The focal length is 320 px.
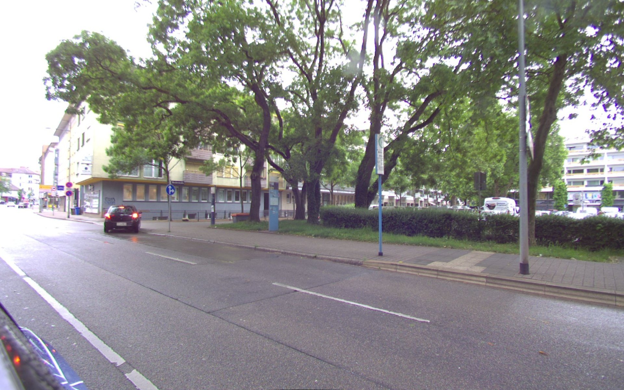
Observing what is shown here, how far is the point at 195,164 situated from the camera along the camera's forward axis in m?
39.3

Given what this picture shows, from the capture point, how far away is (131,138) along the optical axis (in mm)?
21739

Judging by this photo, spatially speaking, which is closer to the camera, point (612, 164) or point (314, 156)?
point (314, 156)

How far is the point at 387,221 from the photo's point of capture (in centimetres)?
1497

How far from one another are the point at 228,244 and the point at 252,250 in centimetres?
177

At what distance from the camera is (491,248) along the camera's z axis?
10.2 meters

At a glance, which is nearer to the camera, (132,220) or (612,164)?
(132,220)

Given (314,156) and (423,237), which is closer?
(423,237)

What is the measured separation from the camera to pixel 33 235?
15.6m

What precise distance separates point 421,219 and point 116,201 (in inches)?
1213

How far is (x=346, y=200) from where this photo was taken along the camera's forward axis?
2612 inches

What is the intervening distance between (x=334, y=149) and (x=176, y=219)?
64.3 feet

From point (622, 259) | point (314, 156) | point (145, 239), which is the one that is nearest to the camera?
point (622, 259)

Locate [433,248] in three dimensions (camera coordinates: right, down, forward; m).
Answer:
(4.02, 1.68, 10.34)

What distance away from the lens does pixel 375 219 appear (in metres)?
15.3

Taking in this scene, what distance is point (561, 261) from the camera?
8.14m

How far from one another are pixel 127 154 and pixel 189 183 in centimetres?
1390

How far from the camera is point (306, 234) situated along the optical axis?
14605 mm

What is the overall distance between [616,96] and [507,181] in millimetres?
44122

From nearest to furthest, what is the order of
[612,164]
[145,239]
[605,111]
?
[605,111]
[145,239]
[612,164]

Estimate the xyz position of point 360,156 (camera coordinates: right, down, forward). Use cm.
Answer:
(359, -243, 2159)

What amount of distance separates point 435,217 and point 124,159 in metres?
22.9

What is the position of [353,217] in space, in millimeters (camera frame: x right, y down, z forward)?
(2302, 1170, 16173)
